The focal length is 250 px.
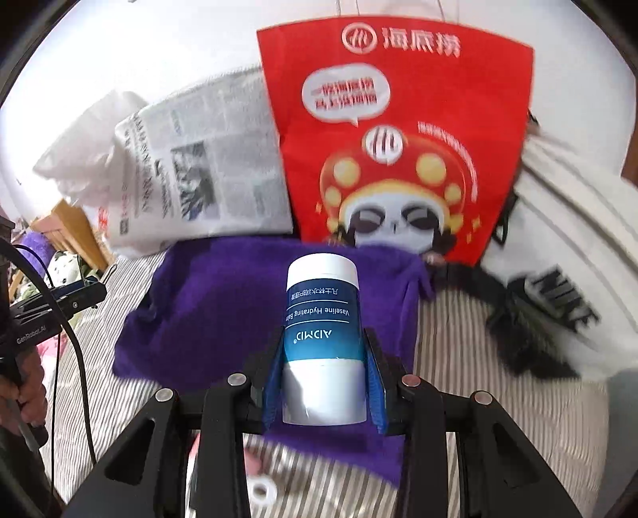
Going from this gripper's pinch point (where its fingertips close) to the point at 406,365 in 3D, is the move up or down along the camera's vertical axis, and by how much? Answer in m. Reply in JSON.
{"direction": "down", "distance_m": 0.042}

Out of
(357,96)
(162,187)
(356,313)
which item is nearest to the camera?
(356,313)

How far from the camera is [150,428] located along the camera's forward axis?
4.8 centimetres

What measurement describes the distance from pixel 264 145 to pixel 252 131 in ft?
0.07

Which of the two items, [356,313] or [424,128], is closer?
[356,313]

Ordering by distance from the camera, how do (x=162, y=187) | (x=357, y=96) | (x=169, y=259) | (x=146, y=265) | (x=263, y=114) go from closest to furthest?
(x=357, y=96), (x=263, y=114), (x=162, y=187), (x=169, y=259), (x=146, y=265)

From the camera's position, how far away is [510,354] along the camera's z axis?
18.6 cm

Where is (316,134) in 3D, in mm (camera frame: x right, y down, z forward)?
(-7, -125, 198)

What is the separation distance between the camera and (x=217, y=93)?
0.597 ft

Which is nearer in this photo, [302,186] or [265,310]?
[302,186]

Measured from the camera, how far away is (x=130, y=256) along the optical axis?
0.36m

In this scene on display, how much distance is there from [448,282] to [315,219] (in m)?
0.17

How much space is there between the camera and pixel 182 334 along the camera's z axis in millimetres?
258

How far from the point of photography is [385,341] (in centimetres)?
23.0

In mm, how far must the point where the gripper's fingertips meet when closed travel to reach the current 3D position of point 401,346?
103

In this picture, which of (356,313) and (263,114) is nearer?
(356,313)

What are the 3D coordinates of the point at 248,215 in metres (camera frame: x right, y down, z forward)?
(-0.092, -0.068, 0.284)

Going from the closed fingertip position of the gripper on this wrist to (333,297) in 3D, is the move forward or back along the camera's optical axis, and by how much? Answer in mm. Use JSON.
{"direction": "back", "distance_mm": 28}

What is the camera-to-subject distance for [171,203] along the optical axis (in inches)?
10.83

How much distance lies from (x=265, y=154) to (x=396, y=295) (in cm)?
20.1

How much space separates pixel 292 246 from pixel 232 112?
0.17 metres

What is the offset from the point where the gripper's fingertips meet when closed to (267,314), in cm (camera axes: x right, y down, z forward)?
(-6.4, 1.1, 13.7)

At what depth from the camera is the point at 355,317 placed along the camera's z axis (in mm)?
102

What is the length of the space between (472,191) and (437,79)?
108 mm

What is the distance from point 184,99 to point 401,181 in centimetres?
25.0

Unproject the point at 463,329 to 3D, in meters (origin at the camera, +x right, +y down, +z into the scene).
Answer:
(0.152, 0.064, 0.231)

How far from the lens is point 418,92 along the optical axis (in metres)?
0.14
